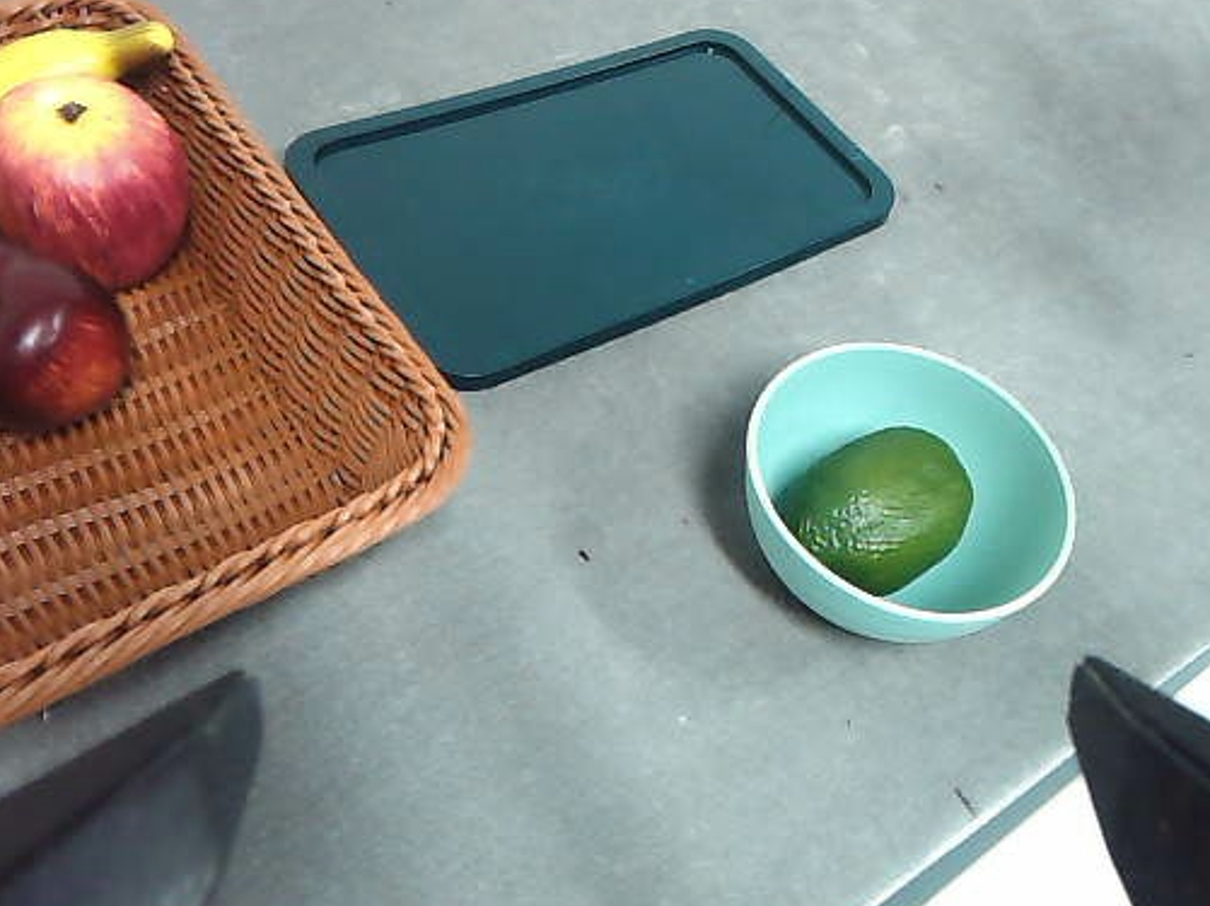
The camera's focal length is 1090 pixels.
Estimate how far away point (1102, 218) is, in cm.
59.1
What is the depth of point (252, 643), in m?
0.367
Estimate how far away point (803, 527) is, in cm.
39.1
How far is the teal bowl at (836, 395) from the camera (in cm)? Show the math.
Real size ≈ 12.0 cm
Edges: (747, 492), (1073, 492)
Size in the image = 1073 − 747 = 326 px
Depth = focal length × real size ÷ size in the image = 1090 × 12.0 ÷ 326 = 40.1 cm
